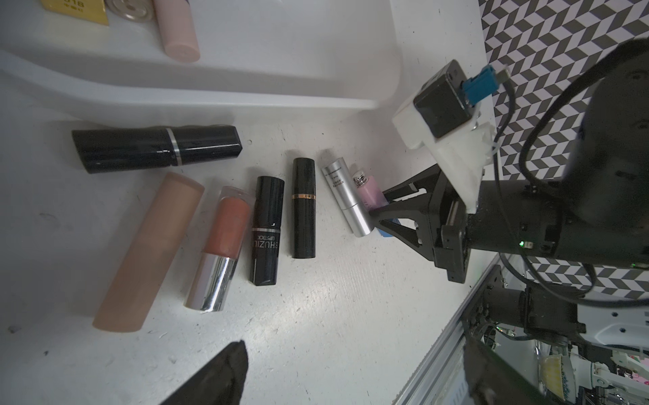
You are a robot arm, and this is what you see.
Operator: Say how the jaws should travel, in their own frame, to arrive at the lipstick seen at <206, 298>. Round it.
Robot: left by 9 cm; down by 2 cm; forward by 4 cm
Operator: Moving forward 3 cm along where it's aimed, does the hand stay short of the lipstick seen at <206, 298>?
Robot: yes
